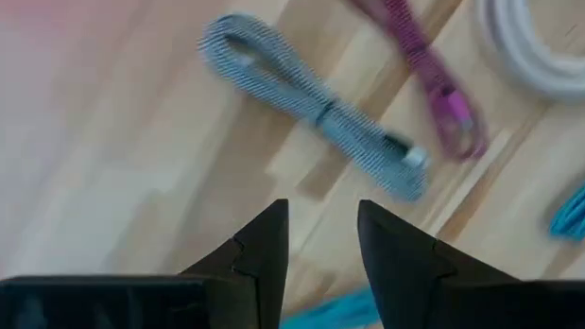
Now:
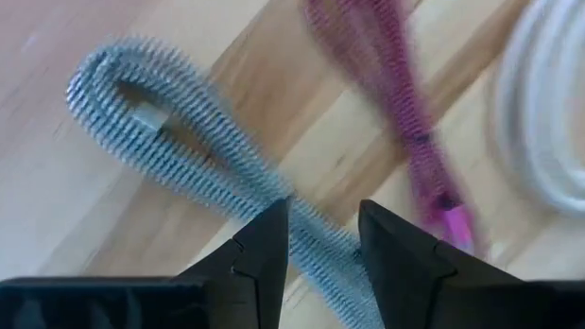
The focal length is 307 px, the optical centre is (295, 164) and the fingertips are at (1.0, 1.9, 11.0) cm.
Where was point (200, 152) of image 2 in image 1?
[276, 76]
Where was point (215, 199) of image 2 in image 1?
[288, 106]
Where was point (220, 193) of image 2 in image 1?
[292, 99]
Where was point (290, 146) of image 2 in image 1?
[331, 67]
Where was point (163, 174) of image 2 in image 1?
[255, 91]
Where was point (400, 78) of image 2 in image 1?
[398, 10]
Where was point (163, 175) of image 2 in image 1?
[256, 91]
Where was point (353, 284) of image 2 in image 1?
[389, 158]
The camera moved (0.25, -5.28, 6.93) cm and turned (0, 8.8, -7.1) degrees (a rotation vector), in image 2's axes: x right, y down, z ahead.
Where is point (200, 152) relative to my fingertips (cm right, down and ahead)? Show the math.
Match in image 1: (276, 76)
Lens distortion: small
Without the rotation = (276, 76) rotated by (0, -8.8, 7.1) degrees = (239, 70)
Parallax in y = 70 − 152 = -82 px
Pixels from centre = 70 − 164 = -94 px
Depth = (focal length × move down − pixels from centre × move ahead) / parallax = (307 × (-5.28) − (-94) × 6.93) / (-82) = (-1620.96 − (-651.42)) / (-82) = -969.54 / (-82) = 11.8 cm
Right of the camera = (x − centre x) × depth / focal length = (200 − 295) × 11.8 / 307 = -3.7 cm
Down from the camera = (y − centre y) × depth / focal length = (152 − 164) × 11.8 / 307 = -0.5 cm
From the fingertips = (right, down, depth) − fingertips = (-3.7, -0.5, 11.8) − (1.0, 1.9, 11.0) = (-4.7, -2.4, 0.8) cm
Between the fingers? no
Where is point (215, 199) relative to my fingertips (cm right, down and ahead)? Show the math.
Match in image 1: (288, 106)
Lens distortion: small
Without the rotation = (288, 106) rotated by (0, -8.8, 7.1) degrees = (248, 102)
Parallax in y = 102 − 199 = -97 px
Pixels from centre = 102 − 164 = -62 px
Depth = (focal length × move down − pixels from centre × move ahead) / parallax = (307 × (-5.28) − (-62) × 6.93) / (-97) = (-1620.96 − (-429.66)) / (-97) = -1191.3 / (-97) = 12.3 cm
Right of the camera = (x − centre x) × depth / focal length = (215 − 295) × 12.3 / 307 = -3.2 cm
Down from the camera = (y − centre y) × depth / focal length = (199 − 164) × 12.3 / 307 = 1.4 cm
From the fingertips = (right, down, depth) − fingertips = (-3.2, 1.4, 12.3) − (1.0, 1.9, 11.0) = (-4.2, -0.5, 1.3) cm
Between the fingers? maybe
